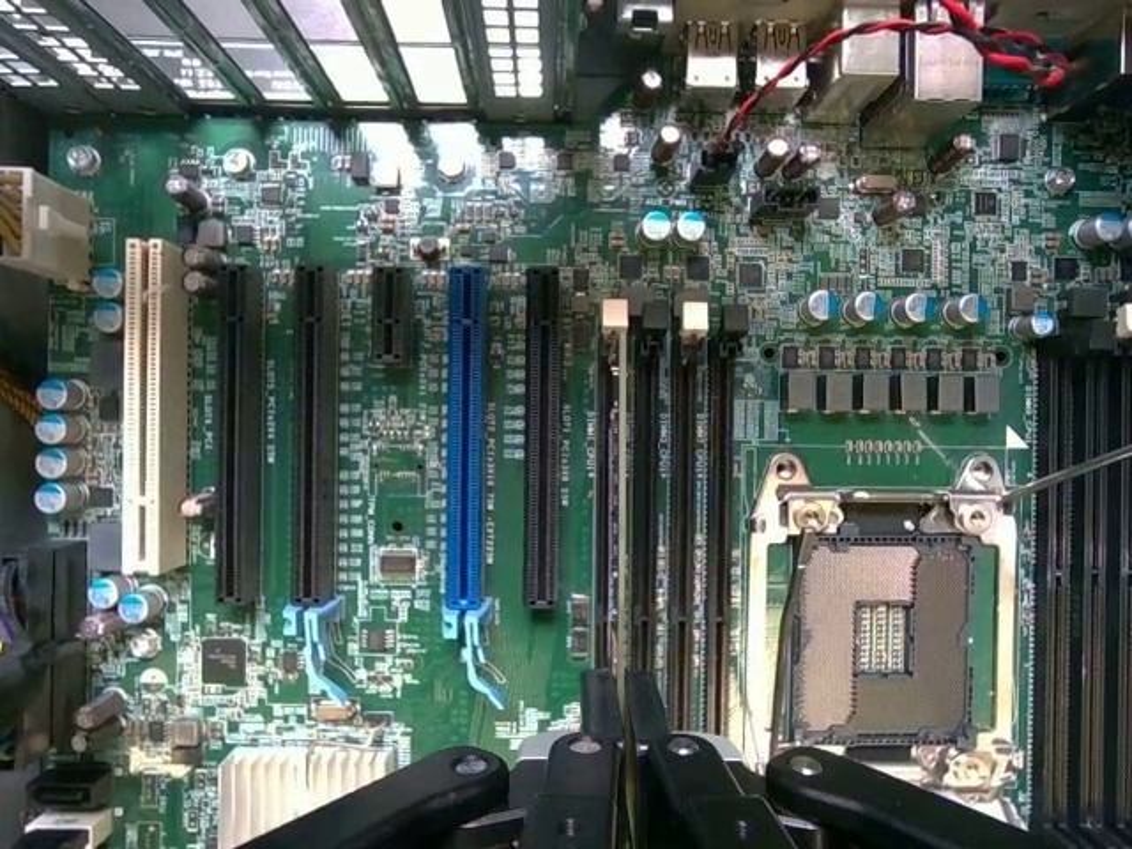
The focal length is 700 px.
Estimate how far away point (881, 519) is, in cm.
19.5
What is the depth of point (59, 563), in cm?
18.0
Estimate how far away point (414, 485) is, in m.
0.193
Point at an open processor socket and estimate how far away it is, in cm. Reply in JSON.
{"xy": [878, 637], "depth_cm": 19.4}
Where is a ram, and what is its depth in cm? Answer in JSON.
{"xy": [614, 512], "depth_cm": 19.3}
